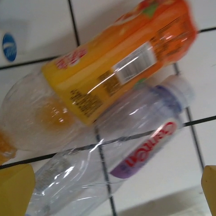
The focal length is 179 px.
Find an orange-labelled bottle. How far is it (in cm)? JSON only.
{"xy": [116, 67], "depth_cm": 13.3}
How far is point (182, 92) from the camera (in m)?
0.152
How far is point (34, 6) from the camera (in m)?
0.196
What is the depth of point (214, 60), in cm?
20.1
